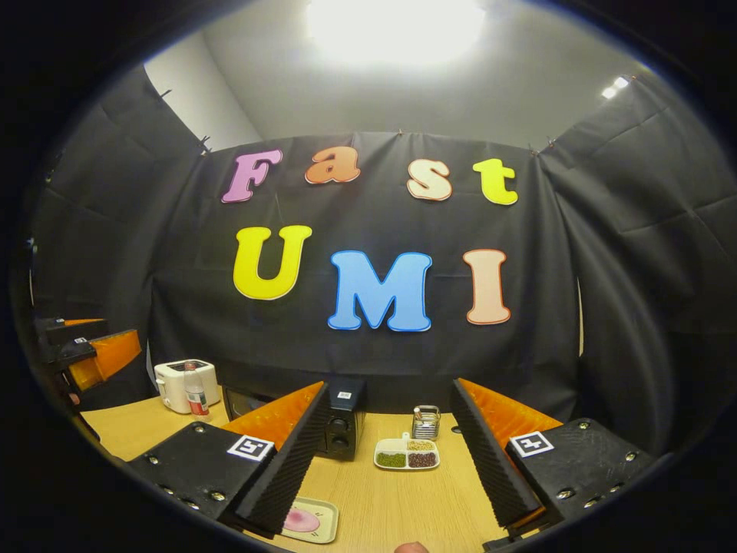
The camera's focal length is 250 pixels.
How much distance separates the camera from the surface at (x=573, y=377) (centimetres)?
56.4

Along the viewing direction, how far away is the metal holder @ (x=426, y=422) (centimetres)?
52.8

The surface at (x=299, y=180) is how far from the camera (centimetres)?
90.4

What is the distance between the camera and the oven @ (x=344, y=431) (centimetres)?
42.1

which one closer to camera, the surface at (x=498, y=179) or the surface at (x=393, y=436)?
surface at (x=393, y=436)

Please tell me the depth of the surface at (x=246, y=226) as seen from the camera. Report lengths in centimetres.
87.0

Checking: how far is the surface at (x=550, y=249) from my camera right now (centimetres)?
70.6

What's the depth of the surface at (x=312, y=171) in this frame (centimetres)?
91.0

